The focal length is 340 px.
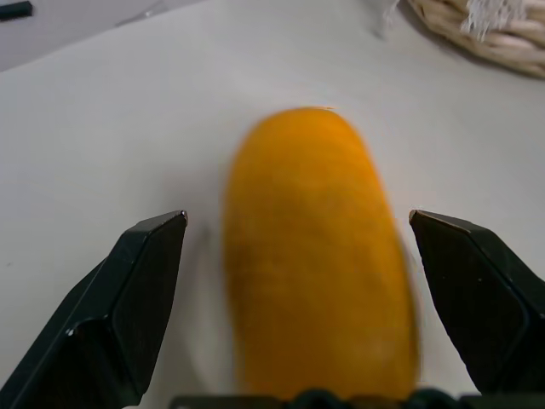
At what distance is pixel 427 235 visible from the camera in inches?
3.44

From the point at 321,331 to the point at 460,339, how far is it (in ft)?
0.10

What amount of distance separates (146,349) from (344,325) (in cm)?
4.3

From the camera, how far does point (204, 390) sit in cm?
9.7

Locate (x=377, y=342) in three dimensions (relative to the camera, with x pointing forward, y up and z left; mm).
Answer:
(76, -31, -24)

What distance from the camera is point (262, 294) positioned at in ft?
0.27

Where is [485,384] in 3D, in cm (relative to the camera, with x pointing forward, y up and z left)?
(6.8, -3.7, -4.4)

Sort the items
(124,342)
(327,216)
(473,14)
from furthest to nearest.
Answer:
1. (473,14)
2. (327,216)
3. (124,342)

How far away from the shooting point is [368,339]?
0.244 feet

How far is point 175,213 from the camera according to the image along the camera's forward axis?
0.09 metres

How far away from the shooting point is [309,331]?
0.07 meters

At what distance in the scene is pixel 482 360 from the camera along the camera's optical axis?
6.9 centimetres

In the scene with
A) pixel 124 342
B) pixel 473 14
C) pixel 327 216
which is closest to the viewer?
pixel 124 342

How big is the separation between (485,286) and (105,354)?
0.08m

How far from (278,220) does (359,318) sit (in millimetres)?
31

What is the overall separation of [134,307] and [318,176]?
0.180ft

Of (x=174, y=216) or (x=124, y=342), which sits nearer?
(x=124, y=342)

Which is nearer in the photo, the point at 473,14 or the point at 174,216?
the point at 174,216

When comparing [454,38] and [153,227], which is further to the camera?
[454,38]

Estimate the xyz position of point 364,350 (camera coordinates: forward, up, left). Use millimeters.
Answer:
(73, -32, -21)

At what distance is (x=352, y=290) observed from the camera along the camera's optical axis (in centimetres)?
7.8

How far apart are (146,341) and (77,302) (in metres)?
0.02

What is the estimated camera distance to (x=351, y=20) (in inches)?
8.33
